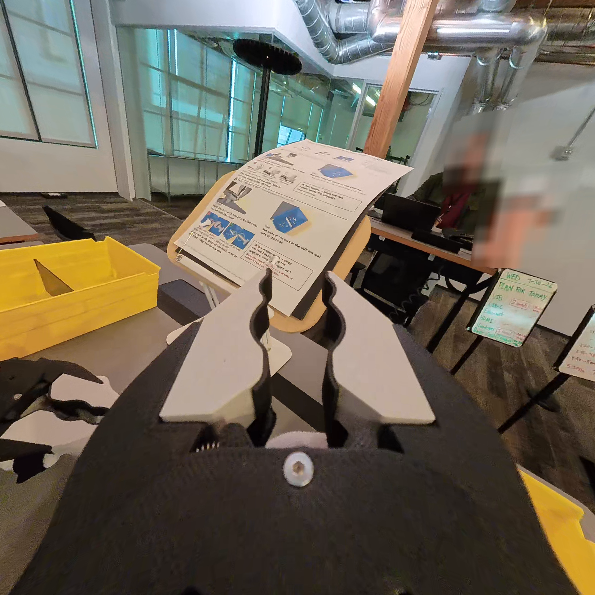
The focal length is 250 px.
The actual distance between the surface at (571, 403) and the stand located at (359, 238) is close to 3.33 meters.
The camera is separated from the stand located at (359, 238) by 0.39 meters.
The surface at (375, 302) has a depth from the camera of 2.13 meters.
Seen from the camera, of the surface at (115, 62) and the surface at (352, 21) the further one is the surface at (115, 62).
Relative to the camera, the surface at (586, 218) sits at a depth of 3.02 meters.
